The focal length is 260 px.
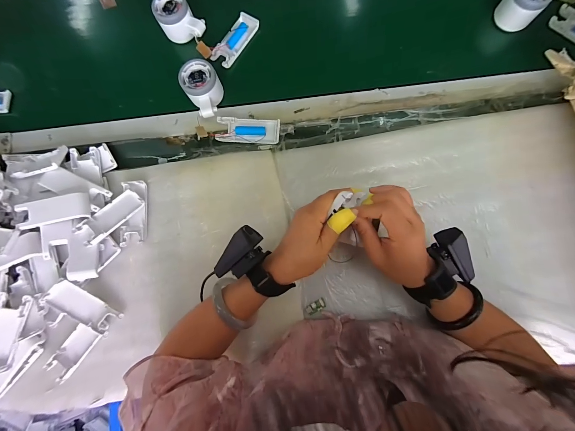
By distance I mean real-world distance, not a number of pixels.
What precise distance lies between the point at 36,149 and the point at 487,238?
2.472ft

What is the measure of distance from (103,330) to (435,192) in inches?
21.59

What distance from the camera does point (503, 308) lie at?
37.8cm

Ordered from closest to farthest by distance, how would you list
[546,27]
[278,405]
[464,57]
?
1. [278,405]
2. [546,27]
3. [464,57]

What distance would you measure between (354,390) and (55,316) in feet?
1.436

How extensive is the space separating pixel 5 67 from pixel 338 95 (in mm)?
639

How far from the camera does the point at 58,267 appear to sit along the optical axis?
39.4cm

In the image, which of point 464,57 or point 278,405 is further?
point 464,57

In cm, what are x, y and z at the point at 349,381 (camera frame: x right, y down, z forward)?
(6.2, 16.7, 26.2)

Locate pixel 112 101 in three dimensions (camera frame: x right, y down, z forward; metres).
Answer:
(-0.419, -0.274, 0.623)

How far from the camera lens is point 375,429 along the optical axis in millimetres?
219

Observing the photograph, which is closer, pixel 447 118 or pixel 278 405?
pixel 278 405

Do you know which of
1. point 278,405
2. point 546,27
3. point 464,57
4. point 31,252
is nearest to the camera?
point 278,405

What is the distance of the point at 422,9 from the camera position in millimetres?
570

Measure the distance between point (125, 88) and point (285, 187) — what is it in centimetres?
52.5

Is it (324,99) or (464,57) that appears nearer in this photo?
(324,99)

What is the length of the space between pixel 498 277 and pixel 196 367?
0.436 metres

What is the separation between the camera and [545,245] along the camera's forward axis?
1.262ft

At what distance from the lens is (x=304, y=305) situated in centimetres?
39.2

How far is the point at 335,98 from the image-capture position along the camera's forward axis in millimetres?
439

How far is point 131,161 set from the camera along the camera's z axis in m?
0.460

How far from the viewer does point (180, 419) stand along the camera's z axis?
225mm

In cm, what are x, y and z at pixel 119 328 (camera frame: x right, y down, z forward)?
(-25.5, 17.2, 39.5)
